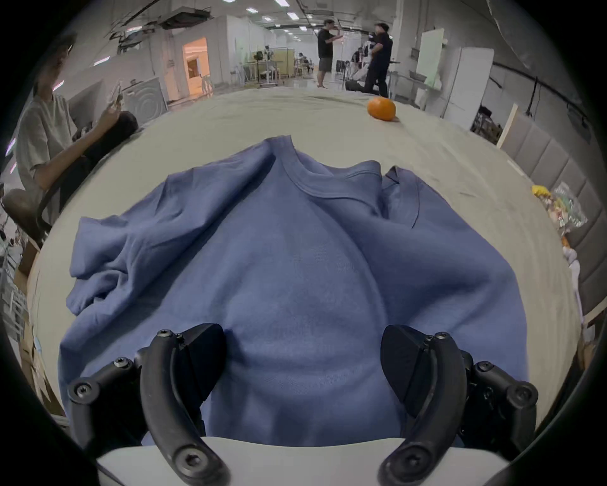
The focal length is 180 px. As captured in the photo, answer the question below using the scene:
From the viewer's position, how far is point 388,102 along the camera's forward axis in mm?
311

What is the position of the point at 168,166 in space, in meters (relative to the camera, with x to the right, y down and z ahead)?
(-0.189, -0.107, 0.190)

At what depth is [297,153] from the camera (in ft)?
0.665

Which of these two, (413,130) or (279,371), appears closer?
(279,371)

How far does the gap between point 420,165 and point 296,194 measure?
180 mm

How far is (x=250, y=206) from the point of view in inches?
6.87

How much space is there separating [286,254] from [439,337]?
0.126m

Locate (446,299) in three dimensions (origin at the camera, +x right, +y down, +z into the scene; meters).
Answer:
(0.125, 0.049, 0.121)

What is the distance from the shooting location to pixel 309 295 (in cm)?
12.7

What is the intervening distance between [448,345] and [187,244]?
0.219 meters

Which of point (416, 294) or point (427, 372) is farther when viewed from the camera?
point (416, 294)

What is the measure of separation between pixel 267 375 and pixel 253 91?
2.716ft

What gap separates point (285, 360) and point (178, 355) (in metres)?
0.069

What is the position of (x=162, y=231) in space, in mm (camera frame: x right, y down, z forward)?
(-142, -13, 145)

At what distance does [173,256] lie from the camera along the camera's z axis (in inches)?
5.70

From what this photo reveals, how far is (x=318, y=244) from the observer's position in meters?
0.150

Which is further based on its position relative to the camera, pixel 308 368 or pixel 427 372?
pixel 308 368

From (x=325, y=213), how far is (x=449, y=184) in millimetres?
180

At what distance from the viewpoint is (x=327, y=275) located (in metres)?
0.137

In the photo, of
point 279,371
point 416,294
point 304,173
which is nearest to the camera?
point 279,371

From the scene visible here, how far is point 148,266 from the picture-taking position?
13.0 cm

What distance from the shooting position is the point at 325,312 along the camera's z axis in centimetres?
12.3

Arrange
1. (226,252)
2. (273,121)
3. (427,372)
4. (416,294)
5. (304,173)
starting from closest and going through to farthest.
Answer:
(427,372) < (416,294) < (226,252) < (304,173) < (273,121)
